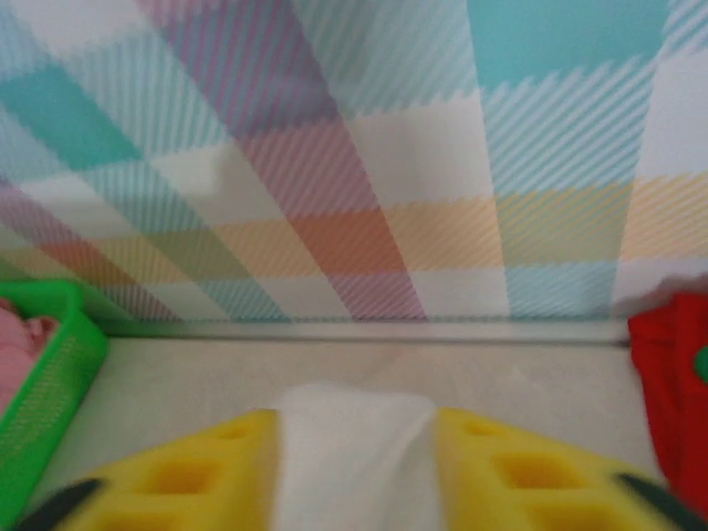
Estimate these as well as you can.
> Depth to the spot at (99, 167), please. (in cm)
The spot at (99, 167) sits 37.1 centimetres from the camera.
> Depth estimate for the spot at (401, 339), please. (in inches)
From the viewpoint of this photo, the spot at (401, 339) is 18.5 inches away.
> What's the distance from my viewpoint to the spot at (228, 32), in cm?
The spot at (228, 32) is at a depth of 24.9 centimetres.
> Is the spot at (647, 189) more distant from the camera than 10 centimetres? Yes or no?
yes
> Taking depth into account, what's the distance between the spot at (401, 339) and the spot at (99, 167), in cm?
The vector from the spot at (401, 339) to the spot at (99, 167) has a length of 33.2 centimetres.
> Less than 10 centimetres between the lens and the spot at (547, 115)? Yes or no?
no
